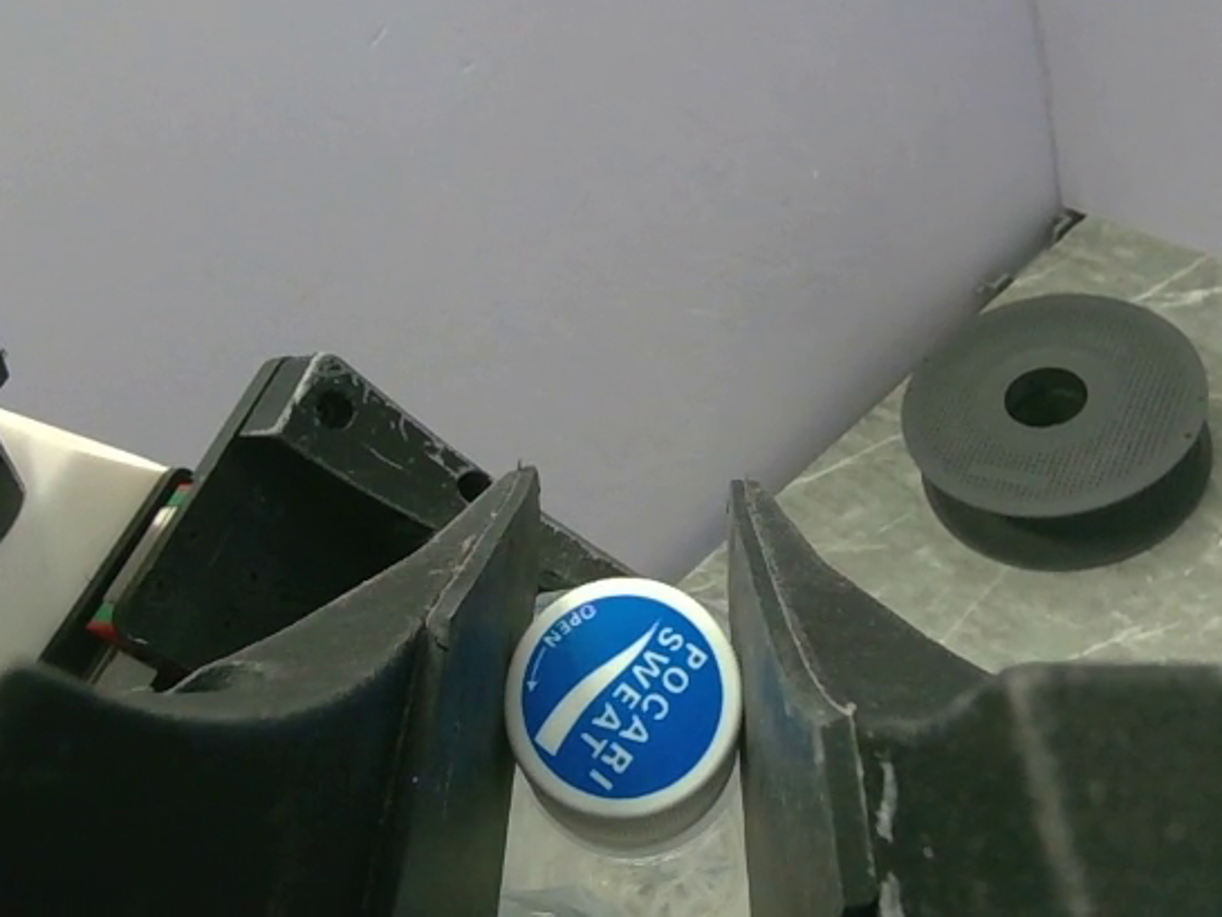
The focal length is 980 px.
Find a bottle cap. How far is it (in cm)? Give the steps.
Pixel: (622, 675)
Endpoints: (624, 579), (624, 848)
Size in pixels = 848 − 579 = 269 px
Physical size ≈ 3.1 cm
Distance from the camera = focal length × physical size / size in pixels = 980 × 3.1 / 269 = 11.3 cm
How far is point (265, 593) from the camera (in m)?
0.182
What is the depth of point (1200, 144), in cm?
72.3
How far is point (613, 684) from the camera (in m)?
0.116
